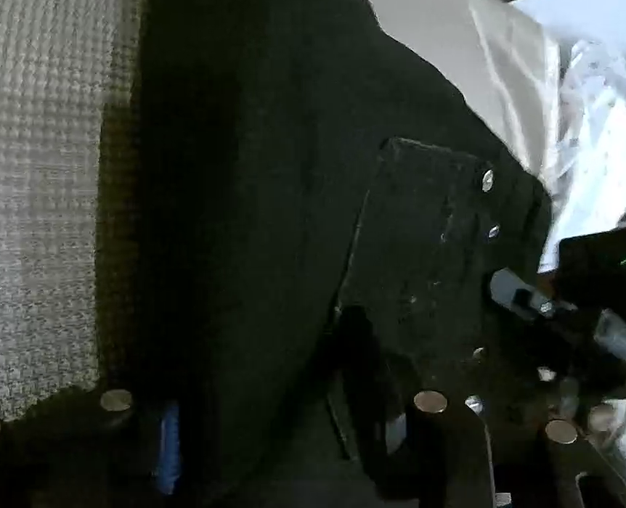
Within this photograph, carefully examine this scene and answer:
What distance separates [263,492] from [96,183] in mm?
92

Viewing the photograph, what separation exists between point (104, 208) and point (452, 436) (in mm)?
98

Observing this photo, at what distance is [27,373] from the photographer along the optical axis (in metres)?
0.09

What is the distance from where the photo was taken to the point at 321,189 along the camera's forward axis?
111 mm

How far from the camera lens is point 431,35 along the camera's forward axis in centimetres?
35.5

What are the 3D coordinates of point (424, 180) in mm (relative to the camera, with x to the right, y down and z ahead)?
(41, -26, 159)

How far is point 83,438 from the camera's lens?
6.7cm

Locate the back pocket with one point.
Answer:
(423, 260)

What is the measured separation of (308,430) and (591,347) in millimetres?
185

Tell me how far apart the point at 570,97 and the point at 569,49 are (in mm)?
155

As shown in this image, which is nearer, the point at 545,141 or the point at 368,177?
the point at 368,177

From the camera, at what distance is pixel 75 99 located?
0.331 feet

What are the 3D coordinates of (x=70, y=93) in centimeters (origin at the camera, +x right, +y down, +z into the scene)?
(-6.4, -4.2, 10.0)

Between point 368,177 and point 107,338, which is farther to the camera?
point 368,177

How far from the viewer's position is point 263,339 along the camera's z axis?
99 millimetres

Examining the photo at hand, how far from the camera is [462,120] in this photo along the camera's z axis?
6.78 inches

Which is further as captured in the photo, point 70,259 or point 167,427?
point 70,259

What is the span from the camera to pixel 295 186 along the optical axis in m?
0.10

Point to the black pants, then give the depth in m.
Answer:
(269,157), 0.097 m
